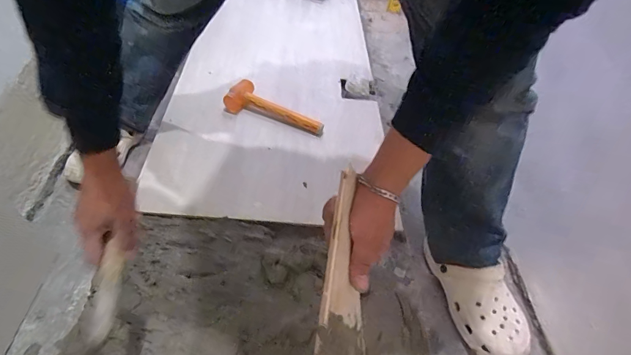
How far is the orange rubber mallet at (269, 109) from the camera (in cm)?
92.9
